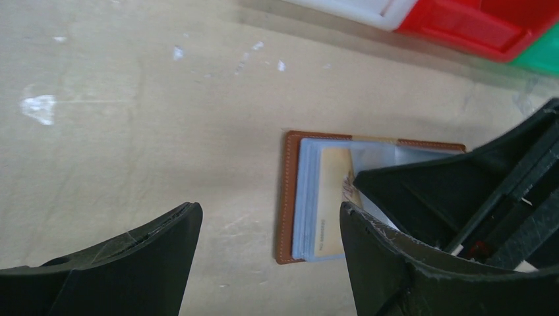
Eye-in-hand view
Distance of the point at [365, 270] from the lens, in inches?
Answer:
About 4.1 in.
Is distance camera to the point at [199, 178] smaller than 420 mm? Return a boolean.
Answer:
True
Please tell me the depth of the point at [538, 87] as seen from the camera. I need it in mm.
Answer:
Somewhere near 301 mm.
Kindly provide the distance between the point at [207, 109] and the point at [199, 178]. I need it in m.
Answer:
0.048 m
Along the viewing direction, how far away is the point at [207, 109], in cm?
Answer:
19.3 cm, roughly.
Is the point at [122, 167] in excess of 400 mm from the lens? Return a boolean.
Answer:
False
